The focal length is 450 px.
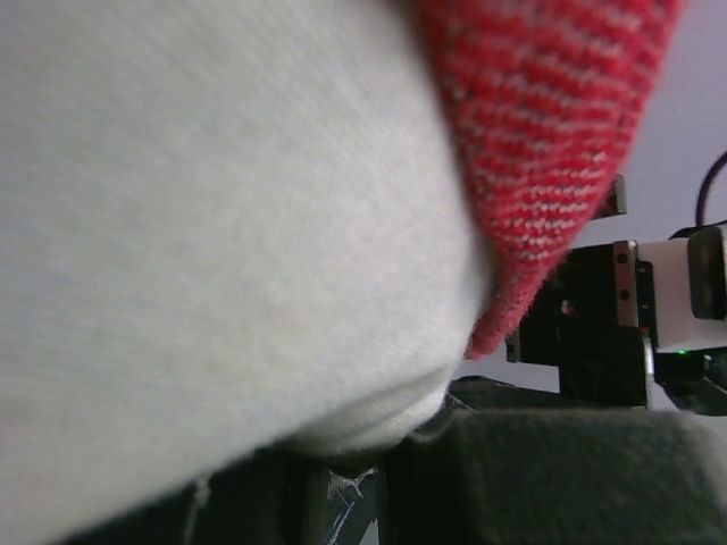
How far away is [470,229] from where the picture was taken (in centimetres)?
6.6

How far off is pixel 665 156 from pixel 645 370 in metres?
0.525

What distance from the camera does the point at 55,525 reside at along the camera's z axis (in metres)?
0.029

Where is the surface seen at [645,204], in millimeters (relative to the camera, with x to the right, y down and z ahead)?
(424, -103, 643)

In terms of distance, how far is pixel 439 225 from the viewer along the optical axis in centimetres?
6.2

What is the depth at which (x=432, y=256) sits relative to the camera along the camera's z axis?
0.063 m

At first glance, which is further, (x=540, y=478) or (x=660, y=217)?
(x=660, y=217)

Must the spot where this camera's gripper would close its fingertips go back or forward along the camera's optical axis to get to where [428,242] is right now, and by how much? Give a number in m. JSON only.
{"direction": "back", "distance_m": 0.088}

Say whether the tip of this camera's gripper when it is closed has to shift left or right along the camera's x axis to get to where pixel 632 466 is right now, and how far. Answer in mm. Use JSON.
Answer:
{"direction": "right", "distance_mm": 21}

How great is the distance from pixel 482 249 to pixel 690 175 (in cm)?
71.3

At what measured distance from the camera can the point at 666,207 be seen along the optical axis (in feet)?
2.077

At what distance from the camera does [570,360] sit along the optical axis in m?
0.263

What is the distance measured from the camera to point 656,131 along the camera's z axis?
2.013 ft

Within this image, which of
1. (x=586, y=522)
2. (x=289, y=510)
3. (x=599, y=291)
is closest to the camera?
(x=586, y=522)

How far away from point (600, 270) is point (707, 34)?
1.744 ft

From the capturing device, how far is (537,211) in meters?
0.069

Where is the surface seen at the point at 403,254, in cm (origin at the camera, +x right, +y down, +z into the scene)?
(0.6, -0.3, 6.0)

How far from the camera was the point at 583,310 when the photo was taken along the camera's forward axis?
0.856 ft

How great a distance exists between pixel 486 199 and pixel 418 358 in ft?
0.083

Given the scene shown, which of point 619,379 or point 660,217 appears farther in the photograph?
point 660,217

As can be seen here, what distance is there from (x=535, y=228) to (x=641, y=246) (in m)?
0.217

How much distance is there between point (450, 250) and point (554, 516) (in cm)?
4.1

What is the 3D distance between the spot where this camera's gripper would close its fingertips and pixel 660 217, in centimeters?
67.1

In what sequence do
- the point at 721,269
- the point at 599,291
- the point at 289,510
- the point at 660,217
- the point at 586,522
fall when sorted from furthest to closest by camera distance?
the point at 660,217 > the point at 599,291 > the point at 721,269 > the point at 289,510 > the point at 586,522

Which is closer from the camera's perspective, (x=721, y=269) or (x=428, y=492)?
(x=428, y=492)

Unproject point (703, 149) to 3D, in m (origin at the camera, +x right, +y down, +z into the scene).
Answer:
(0.472, -0.171, 0.596)

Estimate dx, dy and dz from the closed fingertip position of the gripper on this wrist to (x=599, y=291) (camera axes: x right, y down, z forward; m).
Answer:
(0.142, -0.010, 0.106)
